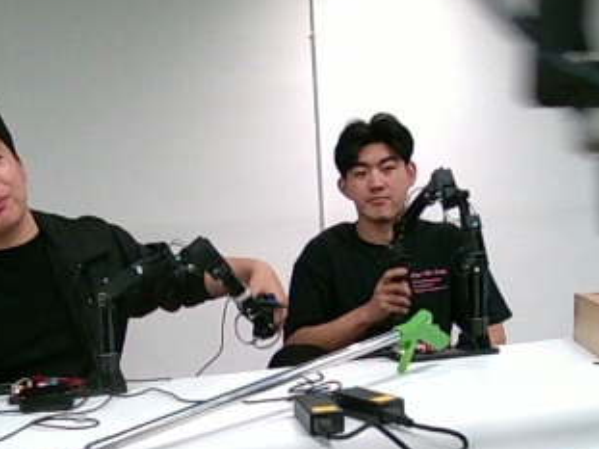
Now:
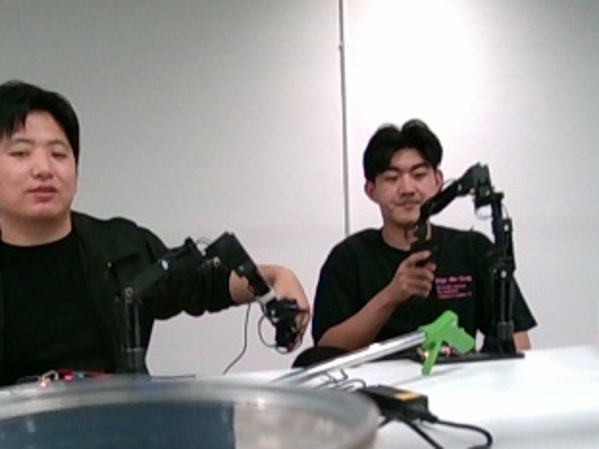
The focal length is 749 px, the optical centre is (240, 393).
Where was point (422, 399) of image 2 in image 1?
[398, 402]
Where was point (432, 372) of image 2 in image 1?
[408, 371]
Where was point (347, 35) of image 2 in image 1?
[318, 25]
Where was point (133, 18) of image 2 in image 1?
[101, 10]
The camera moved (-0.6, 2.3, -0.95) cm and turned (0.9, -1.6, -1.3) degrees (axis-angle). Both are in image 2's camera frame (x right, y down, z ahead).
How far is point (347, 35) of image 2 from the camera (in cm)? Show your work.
Same point in image 1: (318, 25)
Lens distortion: small
Corrected for the turn = (318, 25) rotated by (-0.9, 1.6, 1.3) degrees = (347, 40)
Disparity in y = 40 - 35 = 5 px, too small to triangulate
Estimated depth ≈ 330.8 cm
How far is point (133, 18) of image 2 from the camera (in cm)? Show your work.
Same point in image 1: (101, 10)
Lens distortion: small
Corrected for the turn = (101, 10) rotated by (-0.9, 1.6, 1.3) degrees = (132, 24)
Disparity in y = 24 - 18 = 6 px, too small to triangulate
Estimated depth ≈ 315.4 cm
